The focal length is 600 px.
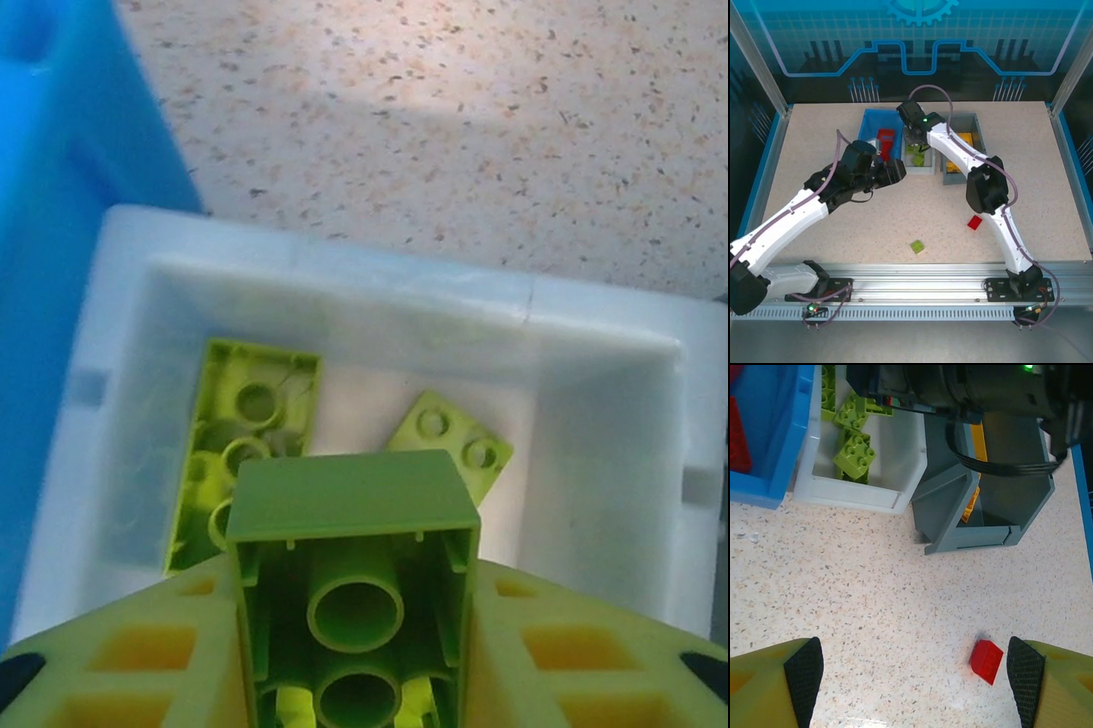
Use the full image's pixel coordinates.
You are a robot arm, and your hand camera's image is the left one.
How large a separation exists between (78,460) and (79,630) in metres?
0.042

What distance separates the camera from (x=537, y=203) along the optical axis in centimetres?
19.9

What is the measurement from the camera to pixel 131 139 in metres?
0.109

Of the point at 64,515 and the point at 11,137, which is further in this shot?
the point at 64,515

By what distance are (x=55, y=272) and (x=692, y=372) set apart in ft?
0.373

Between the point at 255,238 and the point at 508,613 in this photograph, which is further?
the point at 255,238

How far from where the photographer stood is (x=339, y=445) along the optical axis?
18.3cm

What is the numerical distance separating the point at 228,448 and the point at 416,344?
5.6cm

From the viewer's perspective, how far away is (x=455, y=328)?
12.7cm

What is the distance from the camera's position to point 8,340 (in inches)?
3.34

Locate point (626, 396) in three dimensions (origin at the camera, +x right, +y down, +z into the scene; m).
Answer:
(0.056, 0.007, 0.127)

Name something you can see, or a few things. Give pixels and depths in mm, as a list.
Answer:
- lime green lego (356,585): 83 mm
- white container (590,326): 115 mm

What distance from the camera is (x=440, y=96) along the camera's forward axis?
20.3 centimetres

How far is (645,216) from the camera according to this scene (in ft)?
0.656

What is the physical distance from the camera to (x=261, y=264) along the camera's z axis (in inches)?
4.34

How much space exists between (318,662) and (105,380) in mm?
60

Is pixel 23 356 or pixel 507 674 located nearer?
pixel 507 674

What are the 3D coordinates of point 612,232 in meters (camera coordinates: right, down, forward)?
(0.082, -0.043, 0.198)
